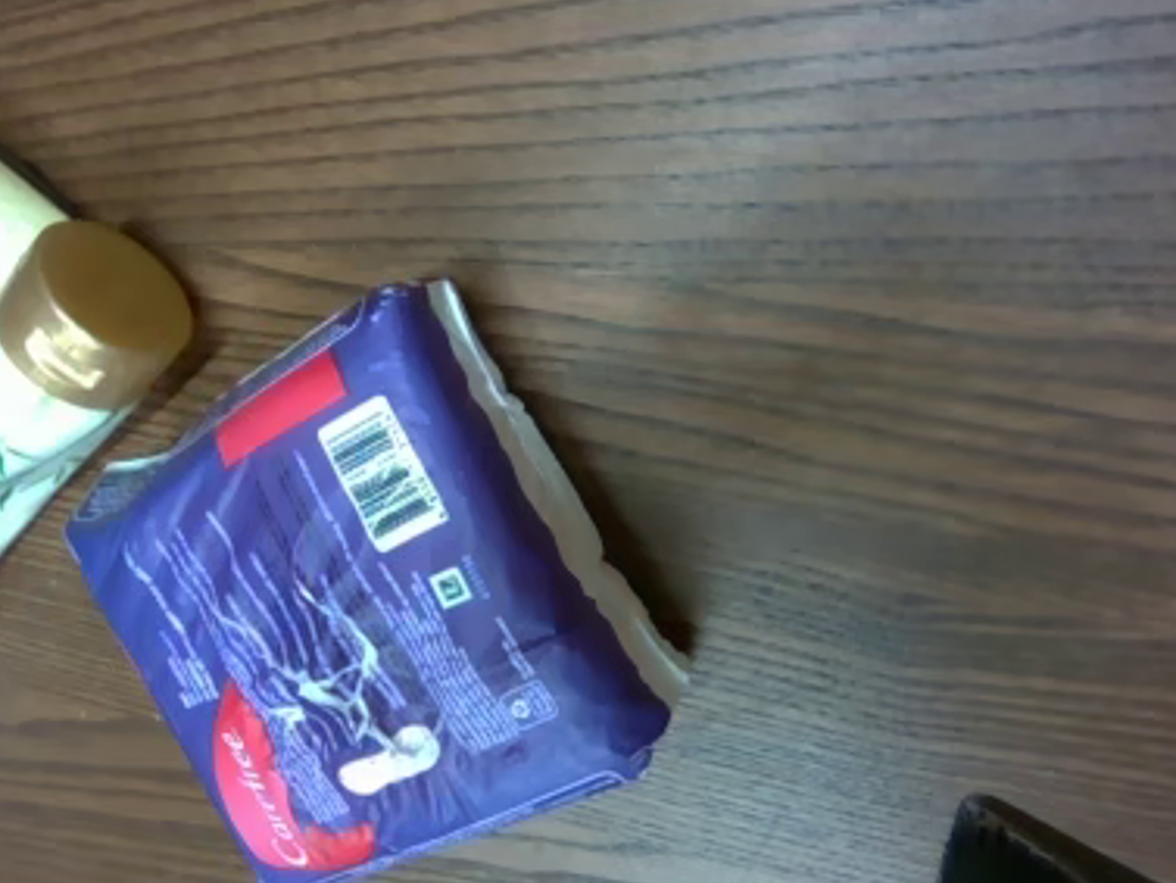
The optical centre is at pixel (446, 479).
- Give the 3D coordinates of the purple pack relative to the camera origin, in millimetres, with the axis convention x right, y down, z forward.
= [-10, 42, 241]
